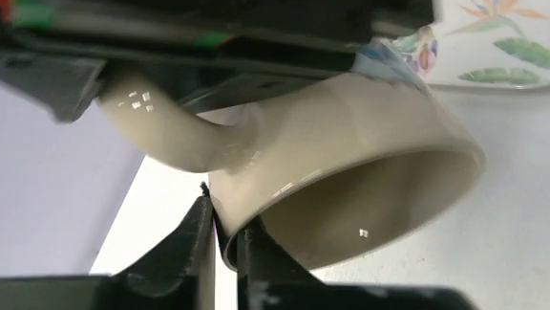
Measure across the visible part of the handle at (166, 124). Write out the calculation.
Real size ≈ 4.3 cm
Edge pixels: (103, 90), (237, 162)
Size in pixels = sqrt((237 - 103)^2 + (162 - 90)^2) = 152 px
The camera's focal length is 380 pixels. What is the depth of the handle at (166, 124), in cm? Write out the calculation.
Distance = focal length * real size / size in pixels = 380 * 4.3 / 152 = 10.8 cm
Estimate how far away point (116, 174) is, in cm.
64.3
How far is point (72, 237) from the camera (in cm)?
61.6
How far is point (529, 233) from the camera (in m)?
0.273
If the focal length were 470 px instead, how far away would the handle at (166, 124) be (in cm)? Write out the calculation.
Distance = focal length * real size / size in pixels = 470 * 4.3 / 152 = 13.3 cm
